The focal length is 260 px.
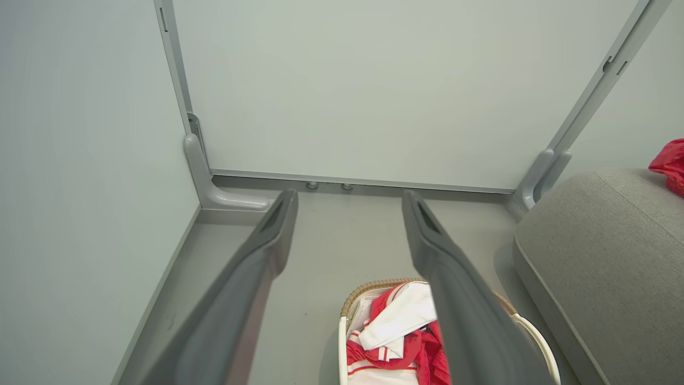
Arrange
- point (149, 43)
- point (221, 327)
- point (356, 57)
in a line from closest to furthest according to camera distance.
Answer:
1. point (221, 327)
2. point (149, 43)
3. point (356, 57)

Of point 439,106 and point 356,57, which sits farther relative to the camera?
point 439,106

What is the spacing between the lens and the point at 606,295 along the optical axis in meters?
0.403

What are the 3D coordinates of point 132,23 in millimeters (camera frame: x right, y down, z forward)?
(-282, -213, 329)

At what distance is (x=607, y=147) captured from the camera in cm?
76.9

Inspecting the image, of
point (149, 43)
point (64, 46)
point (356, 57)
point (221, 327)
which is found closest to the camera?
point (221, 327)

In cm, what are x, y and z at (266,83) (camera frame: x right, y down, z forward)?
(-17.2, -22.4, 58.1)

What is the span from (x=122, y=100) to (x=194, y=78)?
264 mm

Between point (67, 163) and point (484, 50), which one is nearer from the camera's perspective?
point (67, 163)

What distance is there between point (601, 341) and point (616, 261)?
136mm

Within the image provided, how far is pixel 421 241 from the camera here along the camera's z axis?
8.4 cm

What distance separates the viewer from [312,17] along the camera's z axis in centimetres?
50.8

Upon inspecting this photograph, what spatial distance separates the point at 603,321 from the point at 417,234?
0.556 m

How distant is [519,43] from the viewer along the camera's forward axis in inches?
22.48

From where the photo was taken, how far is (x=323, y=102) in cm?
61.9

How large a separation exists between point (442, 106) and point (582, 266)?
43.8cm

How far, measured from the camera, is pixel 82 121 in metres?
0.268

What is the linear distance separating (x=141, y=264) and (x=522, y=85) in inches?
34.66

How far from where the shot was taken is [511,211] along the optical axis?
2.890 feet

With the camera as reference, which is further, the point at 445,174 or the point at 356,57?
the point at 445,174

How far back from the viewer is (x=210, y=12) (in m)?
0.486

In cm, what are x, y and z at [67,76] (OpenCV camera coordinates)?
(-28.0, -10.7, 24.4)

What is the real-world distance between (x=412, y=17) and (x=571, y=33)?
382 millimetres
